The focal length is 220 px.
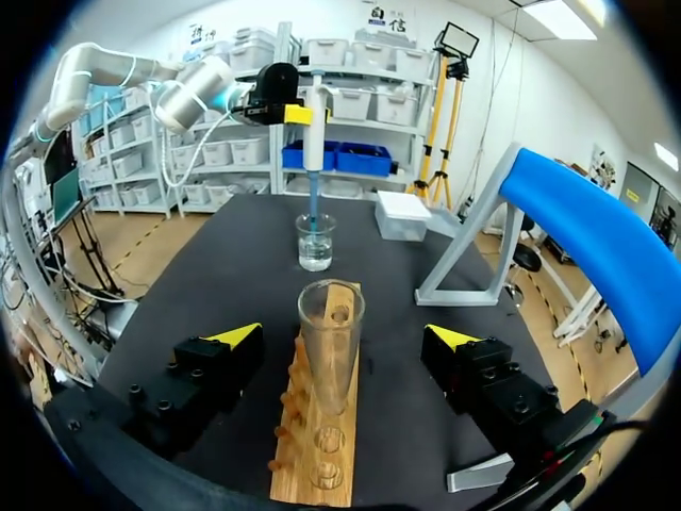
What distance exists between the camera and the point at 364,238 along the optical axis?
0.485m

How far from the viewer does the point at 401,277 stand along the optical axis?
392mm

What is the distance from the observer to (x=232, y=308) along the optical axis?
299 millimetres

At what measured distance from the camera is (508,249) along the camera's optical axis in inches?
10.82

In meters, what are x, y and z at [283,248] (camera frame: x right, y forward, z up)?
(-0.122, 0.433, 0.000)

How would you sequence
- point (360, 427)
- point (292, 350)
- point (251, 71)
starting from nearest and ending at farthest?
point (360, 427), point (292, 350), point (251, 71)

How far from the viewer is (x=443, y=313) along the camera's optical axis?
32.3 centimetres

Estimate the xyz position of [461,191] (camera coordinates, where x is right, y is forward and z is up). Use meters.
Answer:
(1.325, 2.268, 0.655)

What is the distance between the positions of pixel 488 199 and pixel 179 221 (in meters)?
2.555

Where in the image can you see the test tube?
[329, 347]

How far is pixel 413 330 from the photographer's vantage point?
29.6cm

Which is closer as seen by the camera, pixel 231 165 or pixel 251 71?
pixel 251 71

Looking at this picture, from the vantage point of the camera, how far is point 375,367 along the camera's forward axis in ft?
0.810

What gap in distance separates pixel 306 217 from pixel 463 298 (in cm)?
30.3

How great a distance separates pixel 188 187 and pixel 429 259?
2.332 metres

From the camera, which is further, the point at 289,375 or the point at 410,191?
the point at 410,191

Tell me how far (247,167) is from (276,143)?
32.9cm

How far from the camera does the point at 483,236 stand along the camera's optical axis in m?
2.205
